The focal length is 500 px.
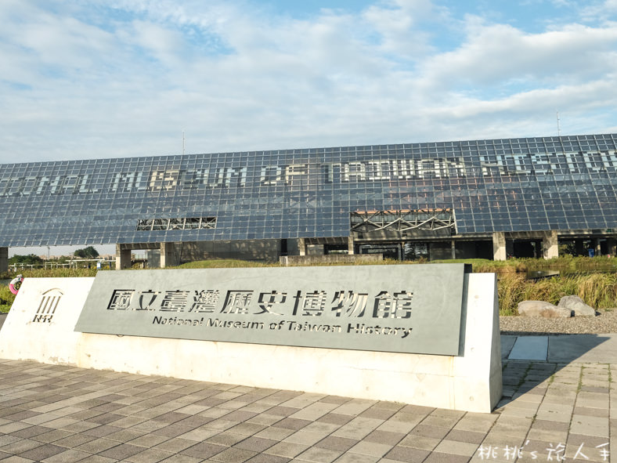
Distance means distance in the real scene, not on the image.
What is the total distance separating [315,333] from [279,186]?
1428 inches

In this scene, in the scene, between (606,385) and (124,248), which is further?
(124,248)

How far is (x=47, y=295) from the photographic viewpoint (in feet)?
34.2

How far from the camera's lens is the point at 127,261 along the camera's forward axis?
147ft

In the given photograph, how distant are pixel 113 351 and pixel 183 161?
39138 mm

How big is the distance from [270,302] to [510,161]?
3839 cm

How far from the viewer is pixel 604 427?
5602mm

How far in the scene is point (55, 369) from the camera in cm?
941

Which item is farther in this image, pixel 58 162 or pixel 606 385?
pixel 58 162

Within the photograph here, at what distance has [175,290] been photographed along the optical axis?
915 centimetres

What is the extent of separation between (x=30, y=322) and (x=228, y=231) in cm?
2997

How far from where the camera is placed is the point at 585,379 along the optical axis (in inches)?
303

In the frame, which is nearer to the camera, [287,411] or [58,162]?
[287,411]

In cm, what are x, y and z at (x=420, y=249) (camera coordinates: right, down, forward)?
(1049, 169, 4765)

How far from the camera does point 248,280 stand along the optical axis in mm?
8595

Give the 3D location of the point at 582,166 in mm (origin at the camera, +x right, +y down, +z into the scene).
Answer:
(21920, -5216, 40704)

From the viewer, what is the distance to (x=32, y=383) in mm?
8350

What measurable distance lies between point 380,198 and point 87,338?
33488 mm

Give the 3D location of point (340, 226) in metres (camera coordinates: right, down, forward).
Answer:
(2.54, -0.37, 39.55)

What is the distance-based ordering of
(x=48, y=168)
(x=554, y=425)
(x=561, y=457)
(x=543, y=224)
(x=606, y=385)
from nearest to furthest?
(x=561, y=457), (x=554, y=425), (x=606, y=385), (x=543, y=224), (x=48, y=168)

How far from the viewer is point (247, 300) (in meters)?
8.35

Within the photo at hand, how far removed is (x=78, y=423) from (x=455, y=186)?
38.1 meters

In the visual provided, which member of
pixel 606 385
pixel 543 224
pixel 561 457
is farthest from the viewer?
pixel 543 224
